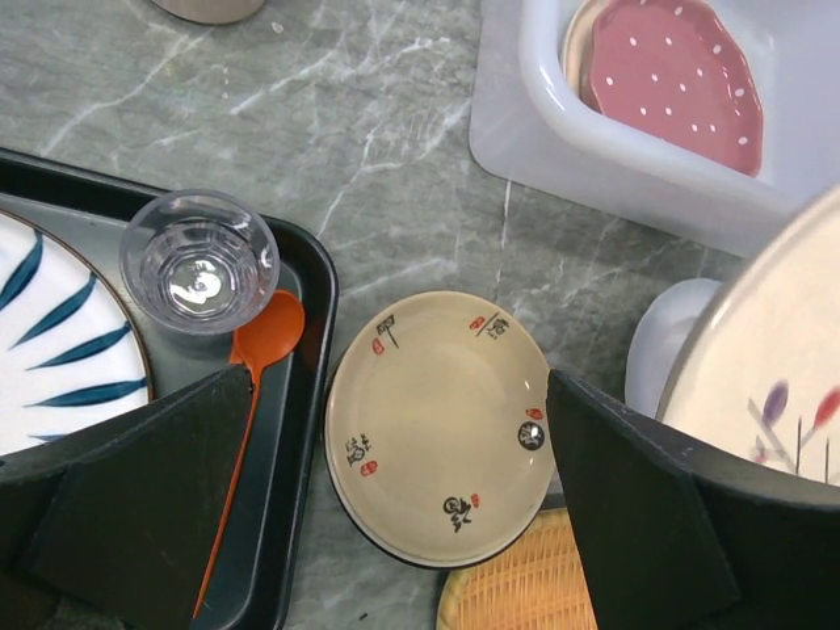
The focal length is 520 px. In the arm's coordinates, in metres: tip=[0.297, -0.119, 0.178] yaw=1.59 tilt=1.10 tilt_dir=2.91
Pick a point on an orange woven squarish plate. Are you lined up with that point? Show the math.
Orange woven squarish plate: at (532, 587)
Spot straight below the gripper: (288, 389)
Error right in the picture ~ 0.164 m
Error up in the picture ~ -0.126 m
Picture right, in the arm's axes = (cos(yaw), sin(yaw)) = (cos(1.59), sin(1.59)) = (-0.019, 1.000)
Picture up, in the arm's axes = (-sin(yaw), cos(yaw)) = (-1.000, -0.019)
Move = error right * picture right + error up * picture up = 0.164 * (-0.019, 1.000) + (-0.126) * (-1.000, -0.019) = (0.123, 0.166) m
Goal = tip + move = (0.297, -0.119) + (0.123, 0.166) = (0.420, 0.047) m
Length of the move = sqrt(0.123**2 + 0.166**2) = 0.207 m
Lined up (within 0.02 m)? 0.207 >= 0.02, so no
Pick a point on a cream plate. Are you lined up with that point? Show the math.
Cream plate: at (441, 460)
Spot straight below the gripper: (288, 389)
Error right in the picture ~ 0.088 m
Error up in the picture ~ -0.040 m
Picture right, in the arm's axes = (cos(yaw), sin(yaw)) = (cos(1.59), sin(1.59)) = (-0.019, 1.000)
Picture up, in the arm's axes = (-sin(yaw), cos(yaw)) = (-1.000, -0.019)
Move = error right * picture right + error up * picture up = 0.088 * (-0.019, 1.000) + (-0.040) * (-1.000, -0.019) = (0.038, 0.089) m
Goal = tip + move = (0.297, -0.119) + (0.038, 0.089) = (0.335, -0.030) m
Length of the move = sqrt(0.038**2 + 0.089**2) = 0.097 m
Lined up (within 0.02 m)? 0.097 >= 0.02, so no
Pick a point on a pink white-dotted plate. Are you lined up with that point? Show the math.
Pink white-dotted plate: at (670, 75)
Spot straight below the gripper: (288, 389)
Error right in the picture ~ 0.295 m
Error up in the picture ~ 0.266 m
Picture right, in the arm's axes = (cos(yaw), sin(yaw)) = (cos(1.59), sin(1.59)) = (-0.019, 1.000)
Picture up, in the arm's axes = (-sin(yaw), cos(yaw)) = (-1.000, -0.019)
Move = error right * picture right + error up * picture up = 0.295 * (-0.019, 1.000) + 0.266 * (-1.000, -0.019) = (-0.272, 0.290) m
Goal = tip + move = (0.297, -0.119) + (-0.272, 0.290) = (0.025, 0.171) m
Length of the move = sqrt((-0.272)**2 + 0.290**2) = 0.398 m
Lined up (within 0.02 m)? 0.398 >= 0.02, so no
